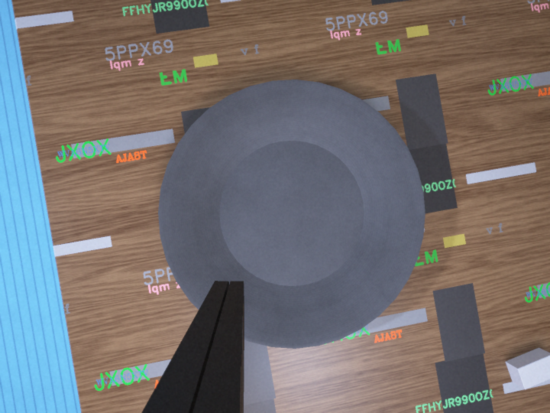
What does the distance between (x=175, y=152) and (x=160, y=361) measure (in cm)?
18.8

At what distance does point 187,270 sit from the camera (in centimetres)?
29.7

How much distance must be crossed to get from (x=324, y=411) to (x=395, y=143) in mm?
255

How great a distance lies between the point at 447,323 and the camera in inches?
13.09

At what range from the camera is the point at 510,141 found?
341 millimetres

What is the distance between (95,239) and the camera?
31.0 centimetres

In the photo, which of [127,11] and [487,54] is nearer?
[127,11]

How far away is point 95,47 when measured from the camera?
1.028ft

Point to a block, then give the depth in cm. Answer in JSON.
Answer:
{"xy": [530, 368], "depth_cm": 32.0}

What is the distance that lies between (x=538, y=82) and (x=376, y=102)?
0.168 meters

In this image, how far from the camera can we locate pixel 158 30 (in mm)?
318

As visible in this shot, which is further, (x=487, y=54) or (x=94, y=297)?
(x=487, y=54)

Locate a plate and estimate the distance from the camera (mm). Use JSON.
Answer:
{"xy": [293, 210], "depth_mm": 320}

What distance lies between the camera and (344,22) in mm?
331

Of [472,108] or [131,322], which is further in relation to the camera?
[472,108]

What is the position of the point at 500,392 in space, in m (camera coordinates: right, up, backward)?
(0.219, -0.181, -0.335)

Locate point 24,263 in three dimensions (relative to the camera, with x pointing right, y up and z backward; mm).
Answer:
(-718, -163, -988)

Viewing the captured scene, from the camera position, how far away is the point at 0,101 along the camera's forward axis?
992mm

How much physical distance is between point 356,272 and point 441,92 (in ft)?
0.637
